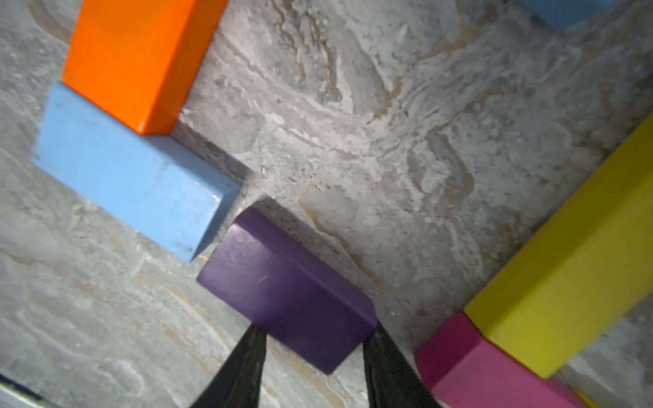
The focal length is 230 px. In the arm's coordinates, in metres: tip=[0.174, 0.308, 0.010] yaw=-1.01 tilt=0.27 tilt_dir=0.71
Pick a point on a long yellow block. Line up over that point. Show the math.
Long yellow block: at (572, 282)
Going straight down, the gripper lands at: (319, 330)
Error right in the image ≈ 0.079 m
Error up in the image ≈ 0.032 m
Image right, in the arm's axes = (cos(yaw), sin(yaw)) = (cos(-1.01), sin(-1.01)) = (0.532, -0.847)
Image up, in the arm's axes = (-sin(yaw), cos(yaw)) = (0.847, 0.532)
Move = error right × image right + error up × image up = 0.079 × (0.532, -0.847) + 0.032 × (0.847, 0.532) = (0.069, -0.050) m
Target = tip + move = (0.174, 0.308) + (0.069, -0.050) = (0.243, 0.258) m
Length of the move = √(0.069² + (-0.050)²) = 0.085 m
Already lined up (within 0.02 m)? 0.085 ≥ 0.02, so no
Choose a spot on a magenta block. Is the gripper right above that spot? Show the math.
Magenta block: at (469, 367)
Going straight down, the gripper lands at: (319, 330)
Error right in the image ≈ 0.054 m
Error up in the image ≈ -0.001 m
Image right, in the arm's axes = (cos(yaw), sin(yaw)) = (cos(-1.01), sin(-1.01)) = (0.532, -0.847)
Image up, in the arm's axes = (-sin(yaw), cos(yaw)) = (0.847, 0.532)
Move = error right × image right + error up × image up = 0.054 × (0.532, -0.847) + (-0.001) × (0.847, 0.532) = (0.028, -0.046) m
Target = tip + move = (0.174, 0.308) + (0.028, -0.046) = (0.202, 0.262) m
Length of the move = √(0.028² + (-0.046)²) = 0.054 m
Lined up (within 0.02 m)? 0.054 ≥ 0.02, so no
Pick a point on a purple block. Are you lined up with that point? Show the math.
Purple block: at (286, 282)
Going straight down, the gripper lands at: (319, 330)
Error right in the image ≈ -0.011 m
Error up in the image ≈ 0.027 m
Image right, in the arm's axes = (cos(yaw), sin(yaw)) = (cos(-1.01), sin(-1.01)) = (0.532, -0.847)
Image up, in the arm's axes = (-sin(yaw), cos(yaw)) = (0.847, 0.532)
Move = error right × image right + error up × image up = -0.011 × (0.532, -0.847) + 0.027 × (0.847, 0.532) = (0.017, 0.024) m
Target = tip + move = (0.174, 0.308) + (0.017, 0.024) = (0.191, 0.332) m
Length of the move = √(0.017² + 0.024²) = 0.029 m
Lined up (within 0.02 m)? 0.029 ≥ 0.02, so no
